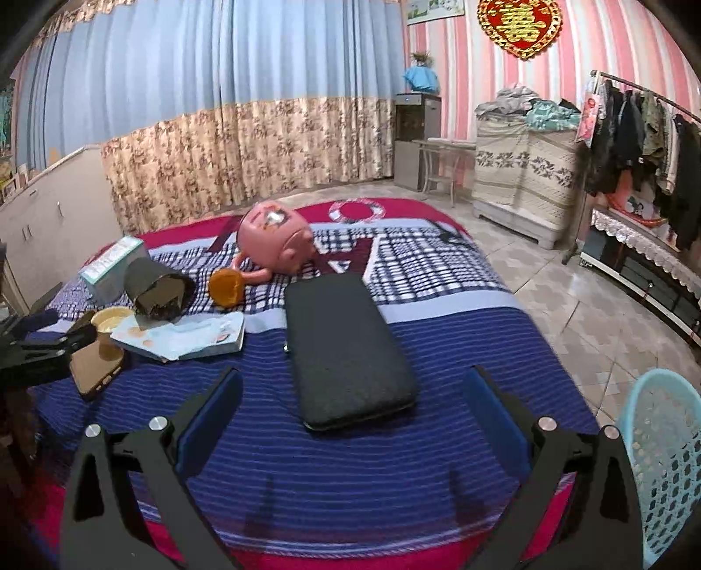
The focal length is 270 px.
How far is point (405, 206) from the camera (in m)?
0.42
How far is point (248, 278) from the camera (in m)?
0.28
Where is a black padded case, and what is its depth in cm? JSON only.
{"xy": [351, 371], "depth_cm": 17.8}
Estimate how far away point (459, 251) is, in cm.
32.0
